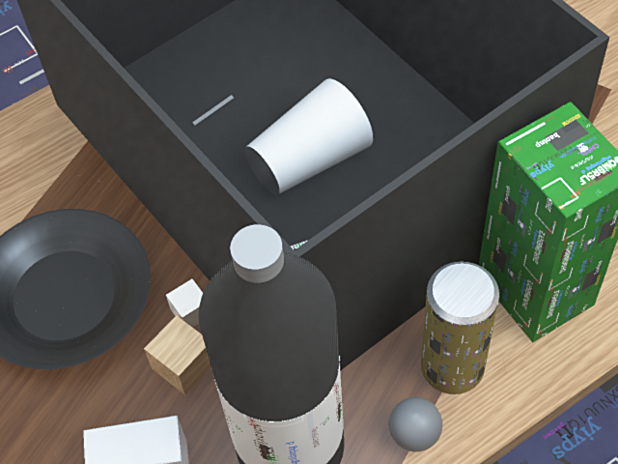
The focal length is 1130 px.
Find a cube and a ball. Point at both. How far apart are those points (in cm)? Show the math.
Cube: at (179, 355), depth ≈ 92.0 cm
Ball: at (415, 424), depth ≈ 87.6 cm
Difference across the image ≈ 19.5 cm
Depth difference = 92.0 - 87.6 = 4.4 cm
Total distance = sqrt(difference across the image^2 + depth difference^2) = sqrt(19.5^2 + 4.4^2) = 20.0 cm
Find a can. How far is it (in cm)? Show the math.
Position in the image: (458, 327)
Edge pixels: (424, 325), (492, 331)
Apparent size = sqrt((492 - 424)^2 + (331 - 325)^2) = 68 px
Real size ≈ 5.1 cm
Depth = focal length * real size / apparent size = 1130 * 5.1 / 68 = 84.8 cm
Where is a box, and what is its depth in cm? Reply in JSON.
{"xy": [551, 219], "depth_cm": 80.7}
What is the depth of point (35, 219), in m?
1.02
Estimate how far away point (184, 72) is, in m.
1.12
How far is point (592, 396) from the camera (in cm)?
174.1
